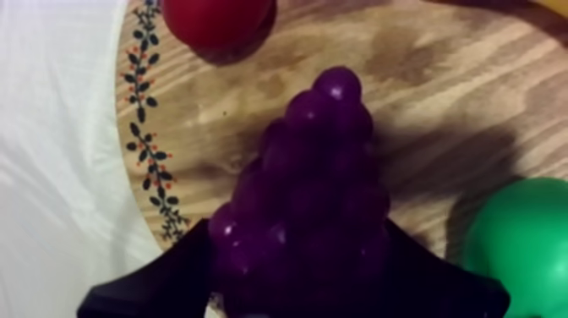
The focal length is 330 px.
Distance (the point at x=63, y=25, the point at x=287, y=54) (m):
0.19
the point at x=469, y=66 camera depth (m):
0.13
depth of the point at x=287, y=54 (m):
0.15
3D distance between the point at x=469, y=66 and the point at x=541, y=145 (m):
0.05
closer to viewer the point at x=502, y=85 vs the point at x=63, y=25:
point at x=502, y=85
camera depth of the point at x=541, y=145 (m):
0.12
